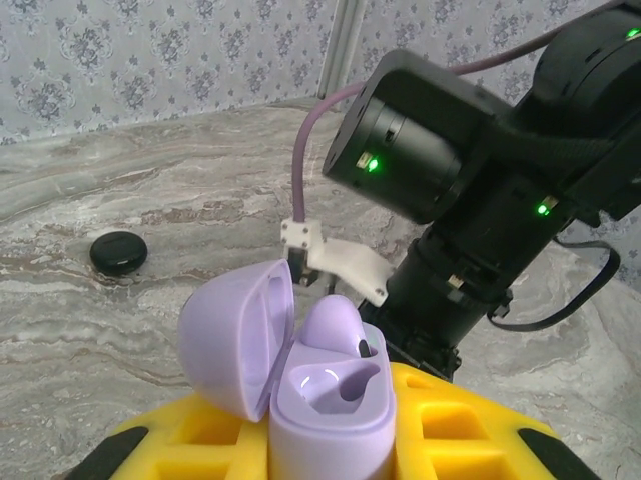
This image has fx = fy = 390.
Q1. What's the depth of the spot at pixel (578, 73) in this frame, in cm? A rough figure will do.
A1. 16 cm

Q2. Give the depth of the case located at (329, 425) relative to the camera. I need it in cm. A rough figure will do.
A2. 6 cm

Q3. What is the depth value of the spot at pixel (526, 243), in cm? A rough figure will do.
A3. 20 cm

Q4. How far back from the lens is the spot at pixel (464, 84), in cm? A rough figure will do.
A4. 19 cm

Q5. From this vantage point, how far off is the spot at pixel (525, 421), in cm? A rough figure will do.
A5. 6 cm

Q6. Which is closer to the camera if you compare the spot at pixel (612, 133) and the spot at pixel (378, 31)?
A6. the spot at pixel (612, 133)

